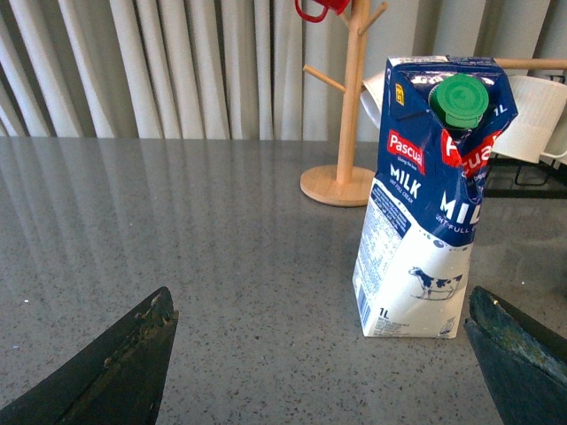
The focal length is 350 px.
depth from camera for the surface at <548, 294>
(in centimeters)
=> 32.8 centimeters
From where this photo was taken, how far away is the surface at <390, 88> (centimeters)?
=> 22.5 centimeters
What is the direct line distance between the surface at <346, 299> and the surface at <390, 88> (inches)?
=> 7.2 inches
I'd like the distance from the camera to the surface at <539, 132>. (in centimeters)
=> 45.1 centimeters
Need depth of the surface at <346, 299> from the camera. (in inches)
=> 12.5 inches
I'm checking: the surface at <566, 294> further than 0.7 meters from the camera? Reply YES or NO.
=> NO
